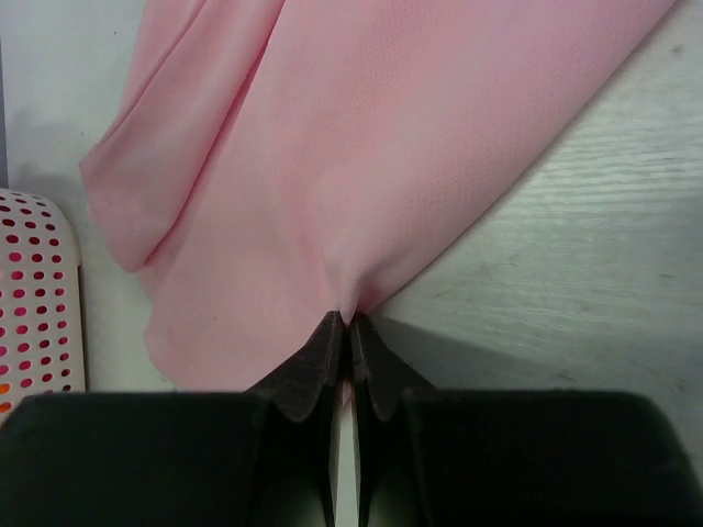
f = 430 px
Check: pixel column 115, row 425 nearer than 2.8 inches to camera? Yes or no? Yes.
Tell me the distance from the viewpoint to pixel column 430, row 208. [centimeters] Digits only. 12.5
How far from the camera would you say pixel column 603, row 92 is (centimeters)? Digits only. 10.0
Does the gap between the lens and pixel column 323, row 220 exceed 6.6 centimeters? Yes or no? Yes.
